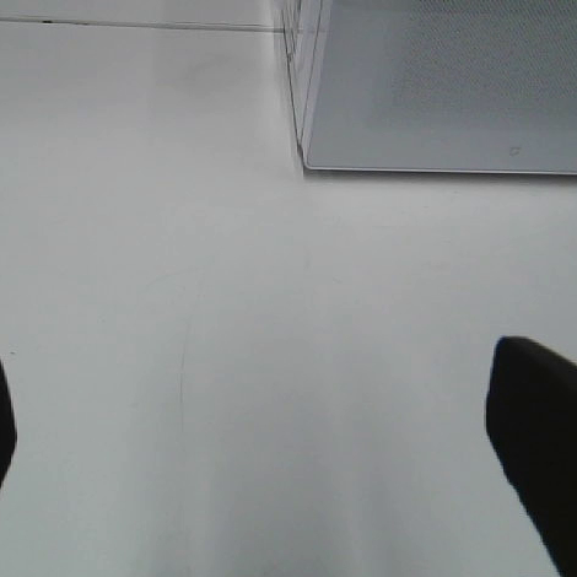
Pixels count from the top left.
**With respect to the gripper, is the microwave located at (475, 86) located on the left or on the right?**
right

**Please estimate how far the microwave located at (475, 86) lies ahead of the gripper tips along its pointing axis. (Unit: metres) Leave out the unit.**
0.381

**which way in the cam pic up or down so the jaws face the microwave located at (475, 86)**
up

